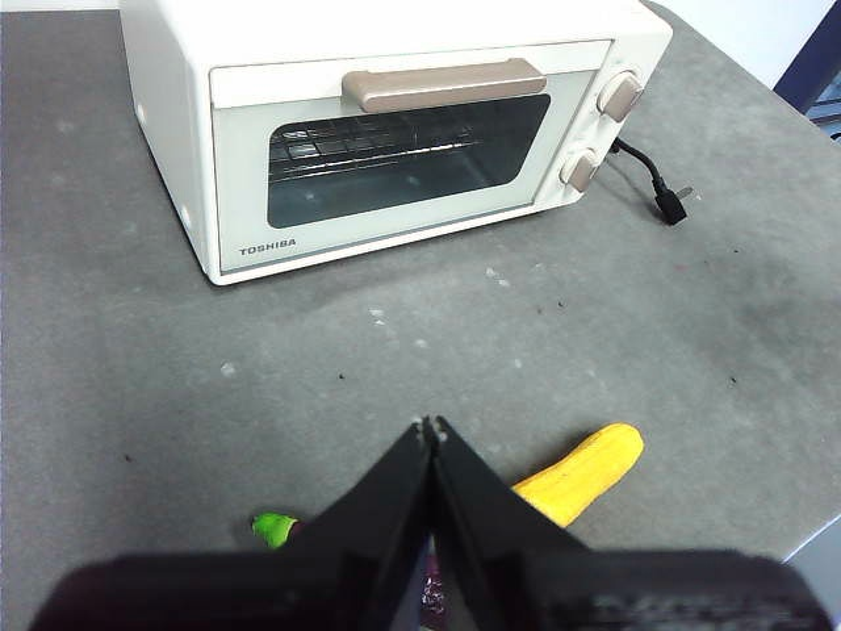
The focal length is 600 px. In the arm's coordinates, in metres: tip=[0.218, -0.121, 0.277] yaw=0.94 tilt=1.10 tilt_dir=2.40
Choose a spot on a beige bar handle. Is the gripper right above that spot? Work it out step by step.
Beige bar handle: at (396, 91)
Going straight down, the gripper lands: below the picture
Gap right in the picture ~ -0.008 m
Gap up in the picture ~ 0.267 m
Picture right, in the arm's axes = (cos(yaw), sin(yaw)) = (cos(0.94), sin(0.94)) = (0.590, 0.808)
Picture up, in the arm's axes = (-sin(yaw), cos(yaw)) = (-0.808, 0.590)
Move = gap right * picture right + gap up * picture up = -0.008 * (0.590, 0.808) + 0.267 * (-0.808, 0.590) = (-0.220, 0.151) m
New position = tip + move = (0.218, -0.121) + (-0.220, 0.151) = (-0.002, 0.030) m
Distance to move = sqrt((-0.220)**2 + 0.151**2) = 0.267 m
Lined up (within 0.02 m)? 0.267 >= 0.02, so no
